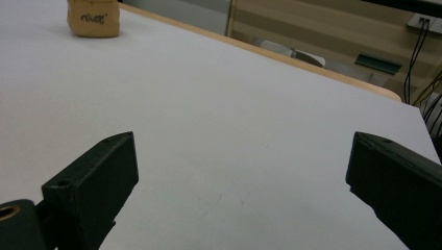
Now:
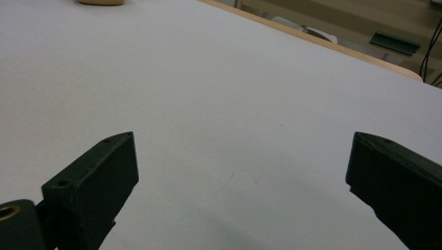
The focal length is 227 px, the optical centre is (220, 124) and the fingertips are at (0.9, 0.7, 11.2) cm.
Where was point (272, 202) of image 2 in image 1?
[259, 221]
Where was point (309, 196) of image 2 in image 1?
[297, 213]
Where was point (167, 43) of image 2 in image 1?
[159, 71]
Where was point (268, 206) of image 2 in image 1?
[255, 225]
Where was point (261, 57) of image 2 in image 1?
[248, 83]
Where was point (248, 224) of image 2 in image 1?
[236, 243]
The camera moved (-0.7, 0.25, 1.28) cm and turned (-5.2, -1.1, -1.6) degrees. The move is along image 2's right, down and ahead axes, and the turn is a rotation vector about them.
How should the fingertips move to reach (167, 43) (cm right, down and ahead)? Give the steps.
Match in image 1: (159, 71)
Lens distortion: small
Corrected for the turn = (159, 71) rotated by (5.2, 1.1, 1.6) degrees = (164, 47)
Parallax in y = 47 - 43 = 4 px, too small to triangulate
Estimated depth ≈ 30.6 cm
Right of the camera = (x - centre x) * depth / focal length = (167 - 220) * 30.6 / 227 = -7.1 cm
Down from the camera = (y - centre y) * depth / focal length = (43 - 124) * 30.6 / 227 = -10.9 cm
From the fingertips = (right, down, depth) - fingertips = (-7.1, -10.9, 30.6) - (0.9, 0.7, 11.2) = (-8.0, -11.6, 19.4) cm
If I closed now, would that point be between the fingertips? no
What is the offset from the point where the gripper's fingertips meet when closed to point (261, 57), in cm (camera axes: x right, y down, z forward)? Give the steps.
Match in image 1: (248, 83)
Lens distortion: small
Corrected for the turn = (248, 83) rotated by (5.2, 1.1, 1.6) degrees = (255, 62)
Parallax in x = 255 - 261 = -6 px, too small to triangulate
Estimated depth ≈ 31.7 cm
Right of the camera = (x - centre x) * depth / focal length = (261 - 220) * 31.7 / 227 = 5.7 cm
Down from the camera = (y - centre y) * depth / focal length = (57 - 124) * 31.7 / 227 = -9.4 cm
From the fingertips = (right, down, depth) - fingertips = (5.7, -9.4, 31.7) - (0.9, 0.7, 11.2) = (4.8, -10.1, 20.5) cm
If I closed now, would that point be between the fingertips? no
